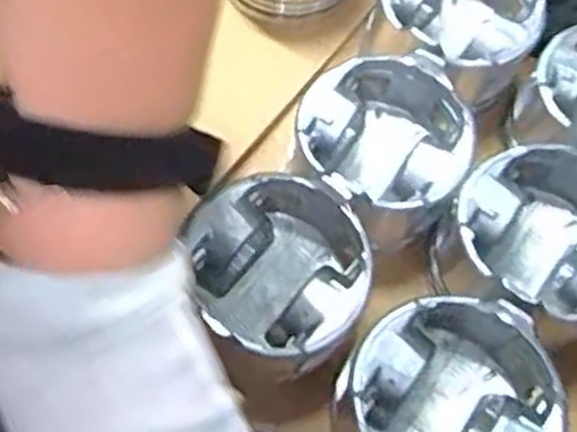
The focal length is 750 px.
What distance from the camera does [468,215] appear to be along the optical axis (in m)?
0.427

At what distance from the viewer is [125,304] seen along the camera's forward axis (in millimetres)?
257

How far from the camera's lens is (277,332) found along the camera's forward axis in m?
0.416

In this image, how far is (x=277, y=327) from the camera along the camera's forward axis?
0.417m

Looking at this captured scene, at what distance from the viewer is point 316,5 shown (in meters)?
0.568

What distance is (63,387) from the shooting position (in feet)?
0.849

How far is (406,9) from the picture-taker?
1.606ft

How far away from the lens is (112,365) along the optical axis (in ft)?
0.861
